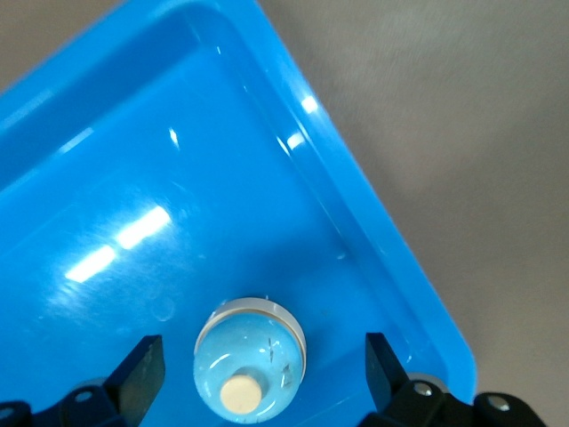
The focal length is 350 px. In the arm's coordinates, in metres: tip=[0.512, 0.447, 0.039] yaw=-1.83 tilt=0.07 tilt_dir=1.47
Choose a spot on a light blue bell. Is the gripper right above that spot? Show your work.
Light blue bell: at (249, 366)
Going straight down, the gripper lands at: (268, 322)
Offset right in the picture ≈ -0.008 m
Offset up in the picture ≈ -0.016 m
Picture right, in the arm's axes = (cos(yaw), sin(yaw)) = (cos(-1.83), sin(-1.83)) = (-0.256, -0.967)
Picture up, in the arm's axes = (-sin(yaw), cos(yaw)) = (0.967, -0.256)
Move = offset right × picture right + offset up × picture up = -0.008 × (-0.256, -0.967) + (-0.016) × (0.967, -0.256) = (-0.013, 0.012) m
New position = tip + move = (0.512, 0.447) + (-0.013, 0.012) = (0.499, 0.459) m
Distance to move = √((-0.013)² + 0.012²) = 0.018 m
Lined up (within 0.02 m)? 0.018 < 0.02, so yes
